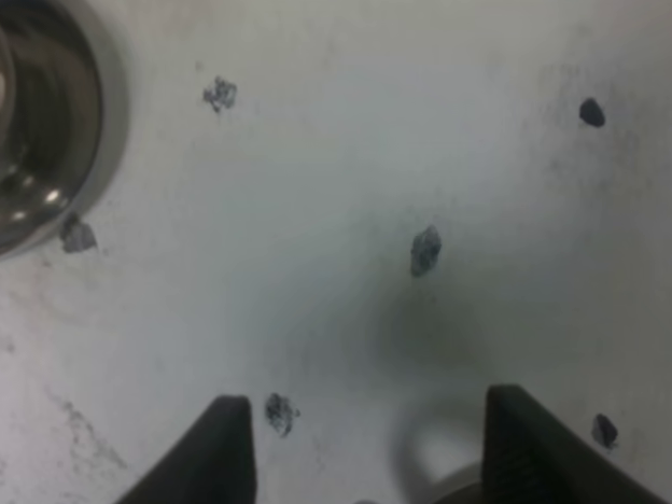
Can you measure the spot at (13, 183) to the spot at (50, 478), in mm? ~88 millimetres
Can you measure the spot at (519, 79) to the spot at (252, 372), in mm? ~129 millimetres
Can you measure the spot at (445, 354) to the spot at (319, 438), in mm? ~49 millimetres
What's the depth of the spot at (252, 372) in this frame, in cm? ~20.4 centimetres
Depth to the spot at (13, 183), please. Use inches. ~7.4 inches
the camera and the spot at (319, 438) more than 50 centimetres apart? no
